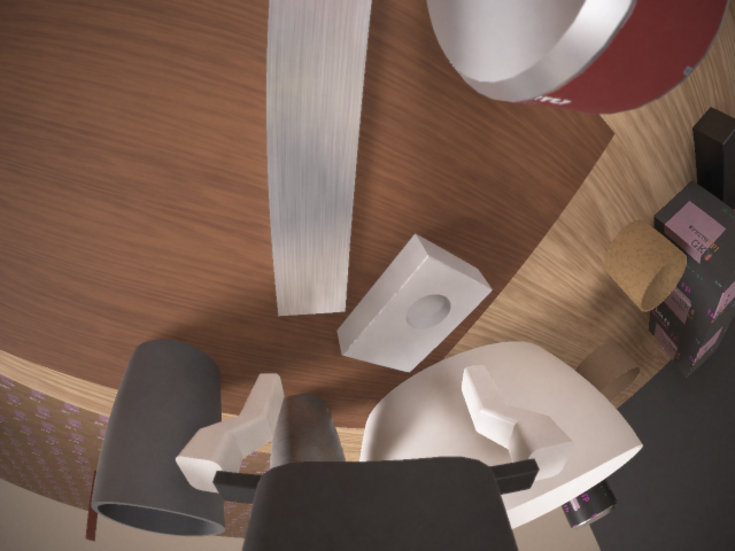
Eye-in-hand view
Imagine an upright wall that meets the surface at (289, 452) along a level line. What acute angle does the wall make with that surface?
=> 4°
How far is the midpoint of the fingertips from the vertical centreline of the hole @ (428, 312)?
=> 3.6 centimetres
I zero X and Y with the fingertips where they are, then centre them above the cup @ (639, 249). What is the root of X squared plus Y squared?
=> 18.2 centimetres
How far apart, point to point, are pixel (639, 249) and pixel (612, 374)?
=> 13.5 centimetres
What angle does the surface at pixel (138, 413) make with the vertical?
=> 3°
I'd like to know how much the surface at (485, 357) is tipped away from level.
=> 69°
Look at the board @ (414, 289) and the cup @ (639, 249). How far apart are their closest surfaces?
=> 9.7 centimetres
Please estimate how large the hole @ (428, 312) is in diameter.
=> 2.1 centimetres
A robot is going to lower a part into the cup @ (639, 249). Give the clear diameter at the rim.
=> 4.2 centimetres
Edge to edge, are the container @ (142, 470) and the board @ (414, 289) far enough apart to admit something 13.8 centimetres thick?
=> no
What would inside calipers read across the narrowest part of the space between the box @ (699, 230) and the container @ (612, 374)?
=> 3.9 centimetres
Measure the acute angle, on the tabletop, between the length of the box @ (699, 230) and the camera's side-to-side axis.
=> 53°
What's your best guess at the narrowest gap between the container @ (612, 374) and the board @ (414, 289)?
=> 18.6 centimetres
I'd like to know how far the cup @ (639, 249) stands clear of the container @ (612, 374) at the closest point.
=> 9.1 centimetres
